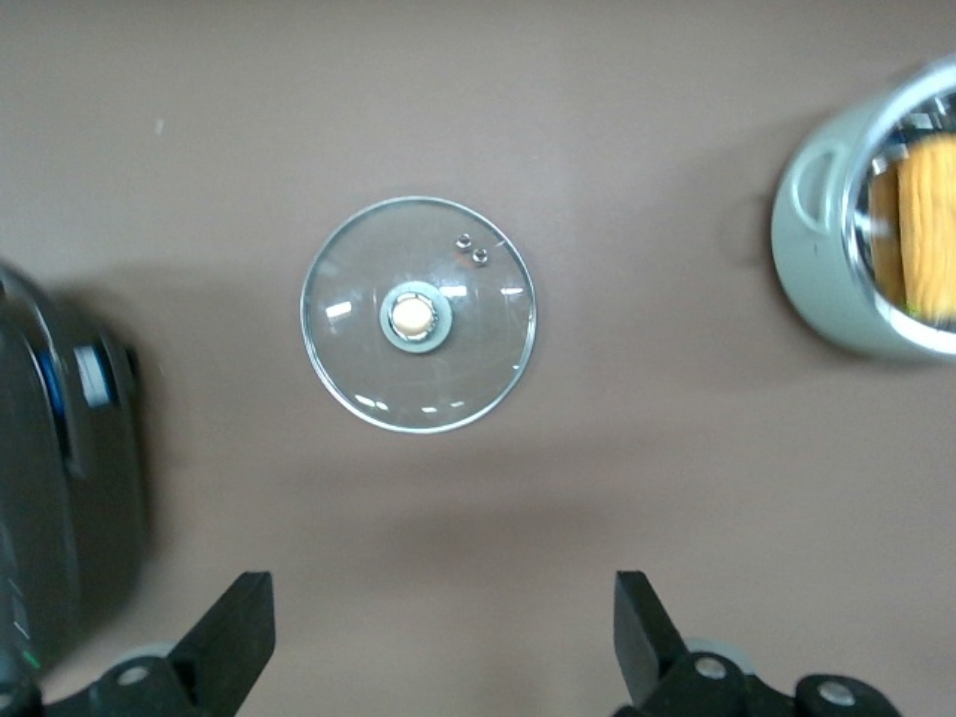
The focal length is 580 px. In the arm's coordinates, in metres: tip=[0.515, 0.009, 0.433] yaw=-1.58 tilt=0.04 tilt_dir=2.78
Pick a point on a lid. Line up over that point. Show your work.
Lid: at (418, 314)
Going straight down, the gripper lands at: (478, 372)
Offset right in the picture ~ -0.054 m
Offset up in the picture ~ 0.063 m
Picture right, in the arm's axes = (cos(yaw), sin(yaw)) = (cos(-1.58), sin(-1.58)) = (-0.009, -1.000)
Picture up, in the arm's axes = (-sin(yaw), cos(yaw)) = (1.000, -0.009)
Move = offset right * picture right + offset up * picture up = -0.054 * (-0.009, -1.000) + 0.063 * (1.000, -0.009) = (0.063, 0.053) m
New position = tip + move = (0.515, 0.009) + (0.063, 0.053) = (0.578, 0.062) m
Length of the move = sqrt(0.063**2 + 0.053**2) = 0.082 m
Lined up before moving (within 0.02 m)? 0.082 >= 0.02, so no
